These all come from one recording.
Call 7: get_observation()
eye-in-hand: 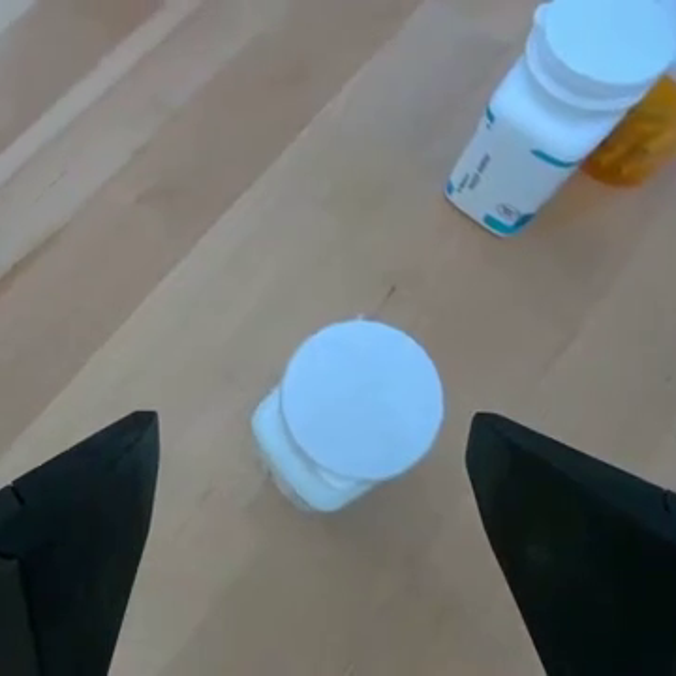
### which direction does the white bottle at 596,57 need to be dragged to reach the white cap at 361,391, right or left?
left

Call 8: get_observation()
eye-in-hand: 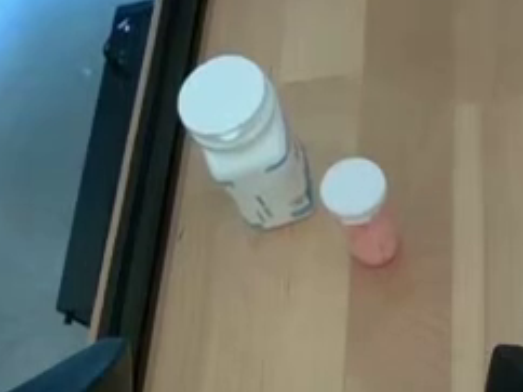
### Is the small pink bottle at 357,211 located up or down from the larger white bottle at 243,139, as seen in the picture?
down

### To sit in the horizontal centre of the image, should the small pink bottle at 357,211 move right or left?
left

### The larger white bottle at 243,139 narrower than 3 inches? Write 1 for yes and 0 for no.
1

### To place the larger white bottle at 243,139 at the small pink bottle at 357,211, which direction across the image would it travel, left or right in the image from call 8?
right

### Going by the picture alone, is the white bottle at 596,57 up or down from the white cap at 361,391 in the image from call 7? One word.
up

